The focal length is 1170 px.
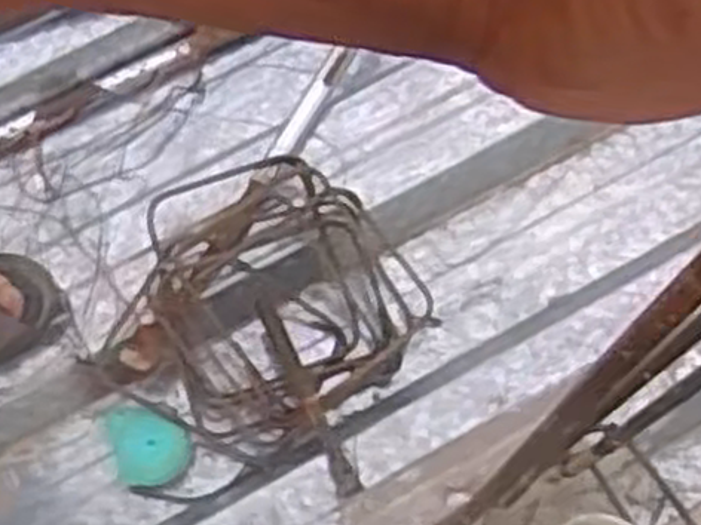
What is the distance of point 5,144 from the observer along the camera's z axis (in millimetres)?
1293

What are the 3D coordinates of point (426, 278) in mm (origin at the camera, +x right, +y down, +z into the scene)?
(82, 17, 1263)

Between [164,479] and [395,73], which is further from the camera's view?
[395,73]

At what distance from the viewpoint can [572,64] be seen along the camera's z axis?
21.8 centimetres

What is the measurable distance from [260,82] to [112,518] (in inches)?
20.41

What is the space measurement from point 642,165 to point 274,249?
429mm

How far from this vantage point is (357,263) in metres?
1.23

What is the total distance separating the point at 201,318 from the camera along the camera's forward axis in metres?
1.17

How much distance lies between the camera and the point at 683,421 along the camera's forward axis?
1198 mm

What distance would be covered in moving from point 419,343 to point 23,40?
0.55 metres

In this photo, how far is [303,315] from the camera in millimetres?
1237

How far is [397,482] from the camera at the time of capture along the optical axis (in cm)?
112.5

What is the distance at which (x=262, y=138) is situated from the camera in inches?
49.91

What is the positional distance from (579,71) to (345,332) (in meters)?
1.02

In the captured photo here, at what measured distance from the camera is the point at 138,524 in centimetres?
115.7

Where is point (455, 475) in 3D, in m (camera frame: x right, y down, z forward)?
(0.101, 0.206, 1.126)

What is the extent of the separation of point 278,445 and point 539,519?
0.875ft

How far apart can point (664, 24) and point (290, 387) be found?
1.00 metres

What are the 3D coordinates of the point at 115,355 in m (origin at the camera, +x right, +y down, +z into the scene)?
(-0.235, 0.093, 1.153)

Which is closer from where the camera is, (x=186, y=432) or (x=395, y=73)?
(x=186, y=432)

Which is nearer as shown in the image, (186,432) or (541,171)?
(186,432)
